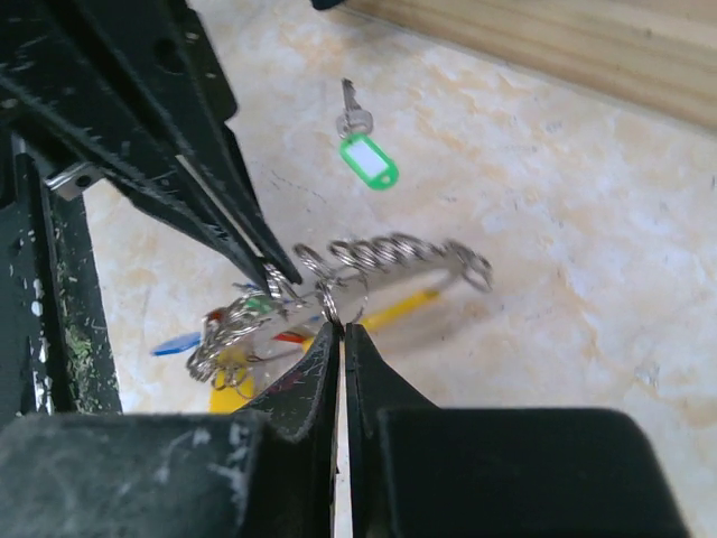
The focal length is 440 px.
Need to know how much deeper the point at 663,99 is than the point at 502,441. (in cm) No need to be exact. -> 22cm.
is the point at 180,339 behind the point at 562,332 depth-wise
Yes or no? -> Yes.
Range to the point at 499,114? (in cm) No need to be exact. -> 28cm.
